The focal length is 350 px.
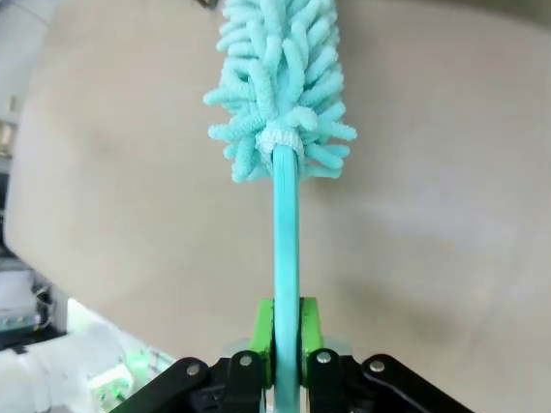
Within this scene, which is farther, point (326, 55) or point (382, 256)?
point (382, 256)

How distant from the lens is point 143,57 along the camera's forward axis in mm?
394

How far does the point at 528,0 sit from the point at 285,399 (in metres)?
0.379

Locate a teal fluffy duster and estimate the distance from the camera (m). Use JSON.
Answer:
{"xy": [285, 63], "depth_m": 0.144}

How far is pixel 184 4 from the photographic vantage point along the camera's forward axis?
1.229 feet

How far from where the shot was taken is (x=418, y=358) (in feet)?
0.856

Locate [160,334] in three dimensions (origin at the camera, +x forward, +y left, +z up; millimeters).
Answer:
(362, 130, -144)

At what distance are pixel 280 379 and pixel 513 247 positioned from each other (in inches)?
9.04

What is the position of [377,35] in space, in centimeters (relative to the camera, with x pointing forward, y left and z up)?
(28.8, -9.4, 15.9)

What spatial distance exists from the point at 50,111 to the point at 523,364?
691 mm

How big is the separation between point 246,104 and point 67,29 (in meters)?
0.547

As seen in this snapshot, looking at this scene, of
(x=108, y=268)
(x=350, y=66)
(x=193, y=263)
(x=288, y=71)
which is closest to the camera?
(x=288, y=71)

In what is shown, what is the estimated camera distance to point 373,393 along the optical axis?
0.091 metres

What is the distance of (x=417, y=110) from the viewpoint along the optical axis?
27.3 cm

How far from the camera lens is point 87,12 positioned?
45.7 cm

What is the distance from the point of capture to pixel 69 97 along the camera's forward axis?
452mm

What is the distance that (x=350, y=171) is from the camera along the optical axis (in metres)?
0.293
